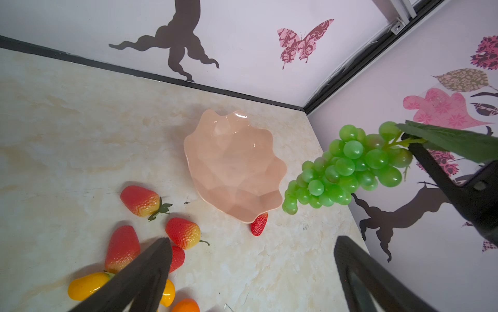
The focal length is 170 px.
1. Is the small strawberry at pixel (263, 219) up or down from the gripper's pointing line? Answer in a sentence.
For pointing at the small strawberry at pixel (263, 219), the required vertical shift in the gripper's own frame is down.
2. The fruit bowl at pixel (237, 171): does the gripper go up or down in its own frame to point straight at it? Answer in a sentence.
For pointing at the fruit bowl at pixel (237, 171), the required vertical shift in the gripper frame is down.
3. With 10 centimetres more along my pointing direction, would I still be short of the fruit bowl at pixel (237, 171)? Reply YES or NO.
YES.
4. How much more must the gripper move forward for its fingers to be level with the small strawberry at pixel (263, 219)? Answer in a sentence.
The axial distance from the jaws to the small strawberry at pixel (263, 219) is 8.5 inches.
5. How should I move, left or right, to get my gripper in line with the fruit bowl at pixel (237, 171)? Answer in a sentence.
From the hand's current position, the fruit bowl at pixel (237, 171) is to the left.
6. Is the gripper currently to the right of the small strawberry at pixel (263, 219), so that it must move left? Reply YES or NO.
NO.
